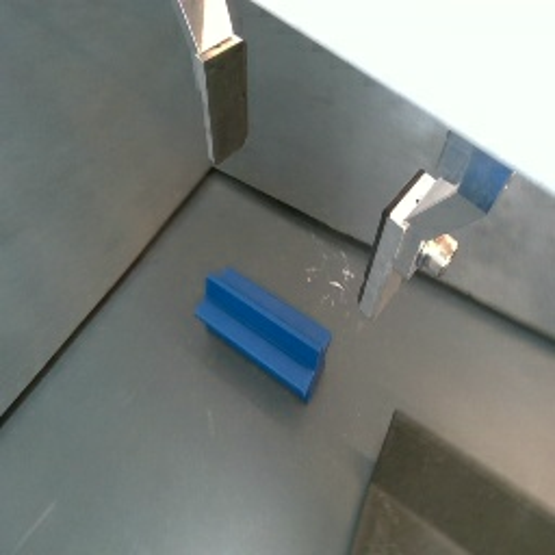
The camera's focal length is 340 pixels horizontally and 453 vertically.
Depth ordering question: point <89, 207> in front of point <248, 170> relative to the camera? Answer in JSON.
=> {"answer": true}
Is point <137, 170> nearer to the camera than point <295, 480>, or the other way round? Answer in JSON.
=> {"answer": "point <295, 480>"}
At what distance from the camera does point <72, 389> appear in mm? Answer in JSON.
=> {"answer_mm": 271}
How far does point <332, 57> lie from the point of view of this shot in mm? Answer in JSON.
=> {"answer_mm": 326}
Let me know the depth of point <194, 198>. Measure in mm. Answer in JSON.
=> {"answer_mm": 373}
